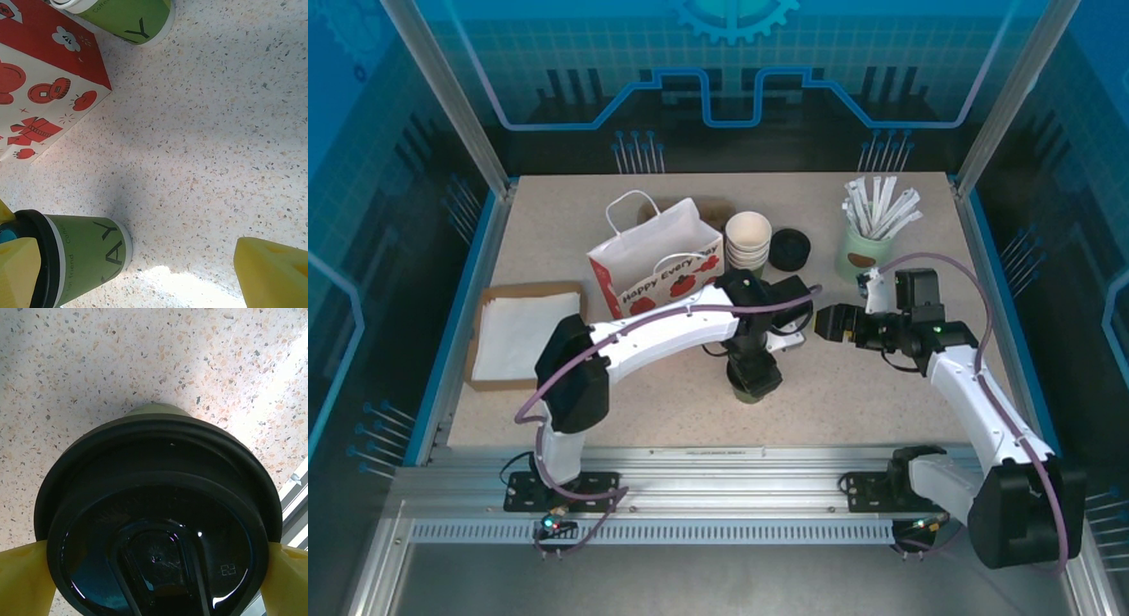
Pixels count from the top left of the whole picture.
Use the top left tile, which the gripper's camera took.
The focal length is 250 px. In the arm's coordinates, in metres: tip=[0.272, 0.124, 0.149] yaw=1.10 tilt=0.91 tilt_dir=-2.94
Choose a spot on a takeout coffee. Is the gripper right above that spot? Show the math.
Takeout coffee: pixel (83, 257)
Where the gripper would land: (245, 226)
Gap right in the image ≈ -0.111 m
Gap up in the image ≈ -0.024 m
Image right, in the arm's axes = (cos(yaw), sin(yaw)) = (cos(1.10), sin(1.10)) = (0.454, 0.891)
Image up, in the arm's axes = (-sin(yaw), cos(yaw)) = (-0.891, 0.454)
Move = gap right × image right + gap up × image up = -0.111 × (0.454, 0.891) + (-0.024) × (-0.891, 0.454) = (-0.029, -0.110) m
Target = tip + move = (0.272, 0.124) + (-0.029, -0.110) = (0.243, 0.014) m
Distance to move = √((-0.029)² + (-0.110)²) = 0.114 m
Lined up (within 0.02 m)? 0.114 ≥ 0.02, so no
